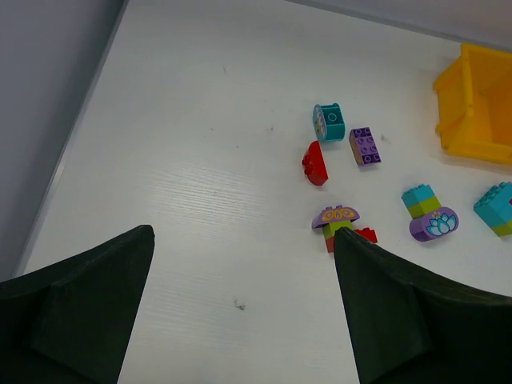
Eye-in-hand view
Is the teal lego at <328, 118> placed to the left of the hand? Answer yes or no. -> no
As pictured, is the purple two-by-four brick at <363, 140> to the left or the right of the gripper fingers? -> right
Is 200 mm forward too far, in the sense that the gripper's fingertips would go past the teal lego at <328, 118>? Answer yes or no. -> no
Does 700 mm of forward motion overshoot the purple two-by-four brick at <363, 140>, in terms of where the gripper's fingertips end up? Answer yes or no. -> yes
